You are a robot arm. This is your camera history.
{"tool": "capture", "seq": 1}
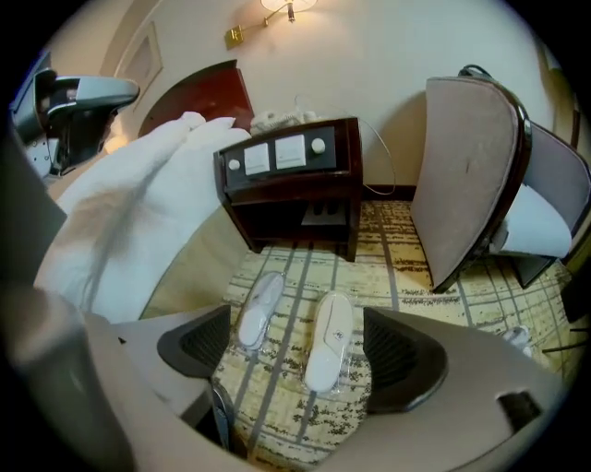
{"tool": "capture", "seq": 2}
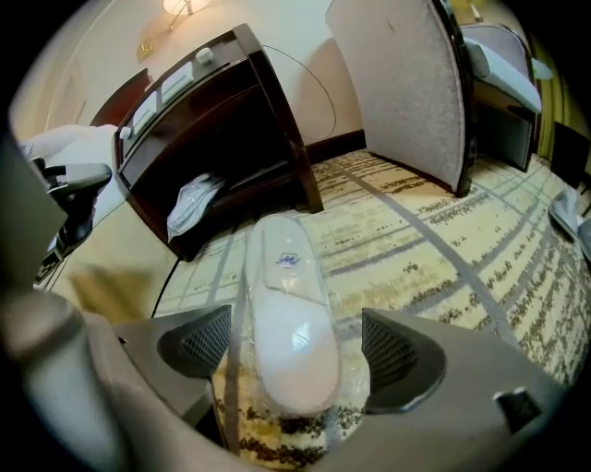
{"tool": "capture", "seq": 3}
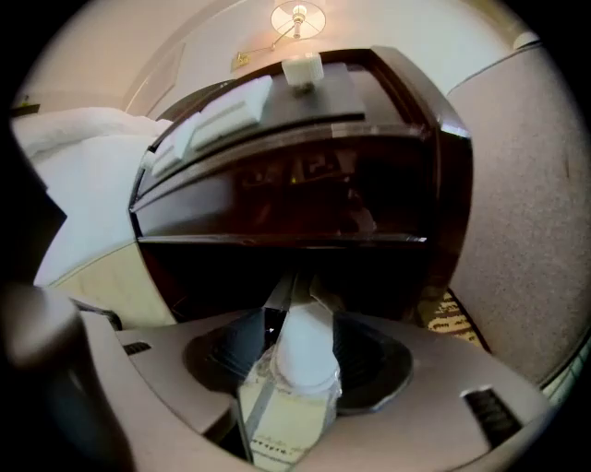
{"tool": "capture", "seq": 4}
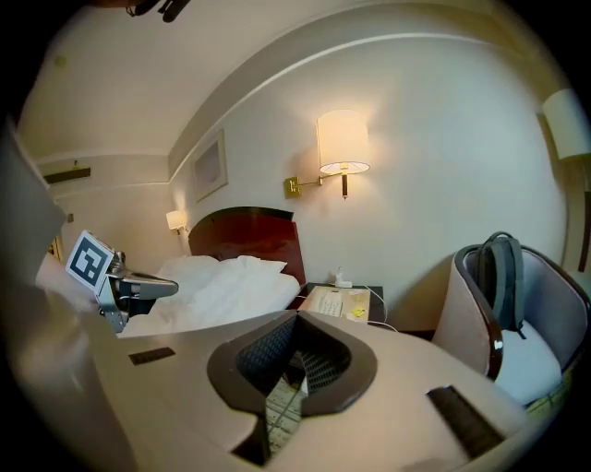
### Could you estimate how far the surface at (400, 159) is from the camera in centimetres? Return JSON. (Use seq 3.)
{"value_cm": 6.4}

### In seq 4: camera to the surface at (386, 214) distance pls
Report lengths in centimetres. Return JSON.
{"value_cm": 67.8}

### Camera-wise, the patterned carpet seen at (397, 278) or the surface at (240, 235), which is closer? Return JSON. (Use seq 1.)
{"value": "patterned carpet seen at (397, 278)"}

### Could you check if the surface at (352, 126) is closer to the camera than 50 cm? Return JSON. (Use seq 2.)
{"value": false}

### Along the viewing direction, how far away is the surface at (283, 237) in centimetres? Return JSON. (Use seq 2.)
{"value_cm": 15.9}

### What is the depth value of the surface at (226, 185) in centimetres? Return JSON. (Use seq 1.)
{"value_cm": 48.0}

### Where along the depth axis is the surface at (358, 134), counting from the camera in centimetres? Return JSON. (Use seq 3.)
{"value_cm": 6.5}

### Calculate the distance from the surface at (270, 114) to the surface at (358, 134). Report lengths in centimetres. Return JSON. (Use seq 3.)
{"value_cm": 7.5}

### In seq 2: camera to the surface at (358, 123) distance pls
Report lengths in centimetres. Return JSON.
{"value_cm": 60.9}

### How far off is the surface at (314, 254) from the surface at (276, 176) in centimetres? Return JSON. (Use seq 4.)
{"value_cm": 62.2}

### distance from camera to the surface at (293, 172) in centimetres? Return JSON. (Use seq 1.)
{"value_cm": 38.7}

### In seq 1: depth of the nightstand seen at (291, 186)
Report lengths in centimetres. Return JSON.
{"value_cm": 40.7}

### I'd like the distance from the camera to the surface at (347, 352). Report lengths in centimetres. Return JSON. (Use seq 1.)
{"value_cm": 33.5}

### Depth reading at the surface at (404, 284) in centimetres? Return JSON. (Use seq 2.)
{"value_cm": 15.2}

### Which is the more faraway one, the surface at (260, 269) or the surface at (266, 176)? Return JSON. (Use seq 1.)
{"value": "surface at (260, 269)"}

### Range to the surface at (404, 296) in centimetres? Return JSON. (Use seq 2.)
{"value_cm": 14.2}

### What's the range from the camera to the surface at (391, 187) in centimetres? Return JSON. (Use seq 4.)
{"value_cm": 63.1}

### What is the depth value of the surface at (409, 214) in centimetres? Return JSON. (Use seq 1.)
{"value_cm": 68.8}

